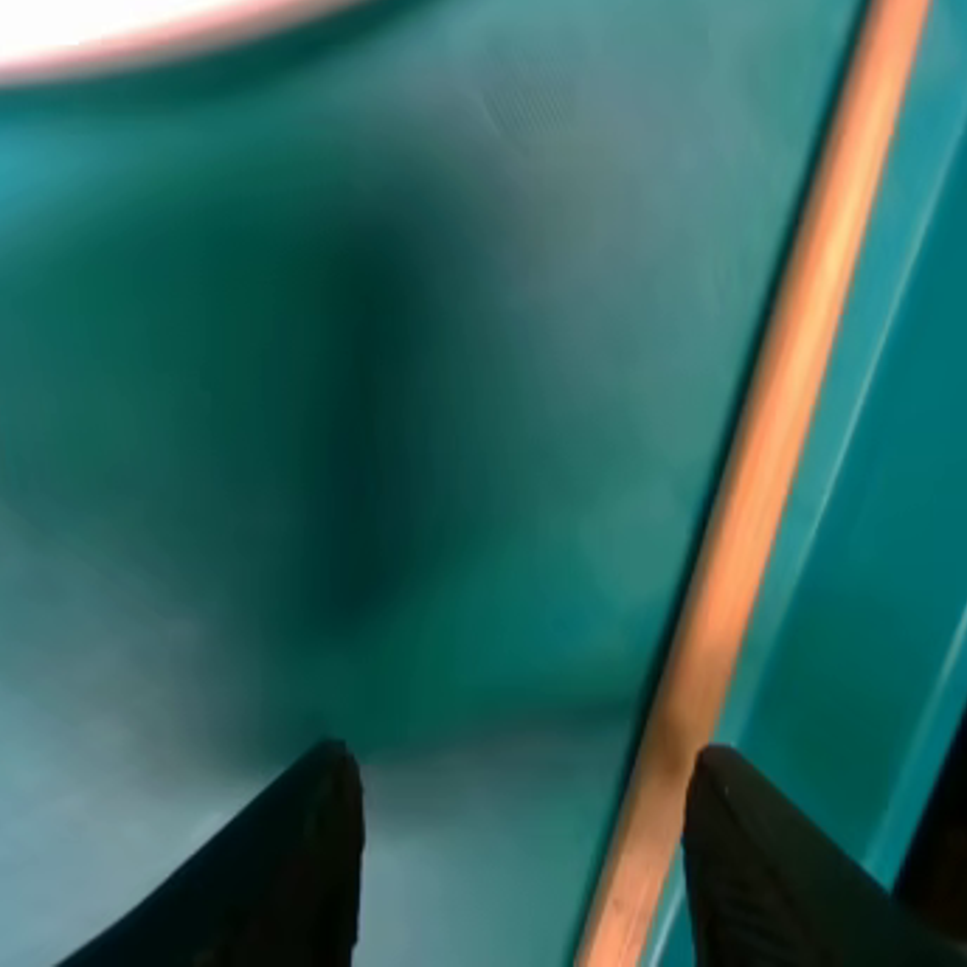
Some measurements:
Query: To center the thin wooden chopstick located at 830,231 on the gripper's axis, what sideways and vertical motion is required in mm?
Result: Roughly 35 mm to the right and 52 mm up.
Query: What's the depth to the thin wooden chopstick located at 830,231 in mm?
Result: 102 mm.
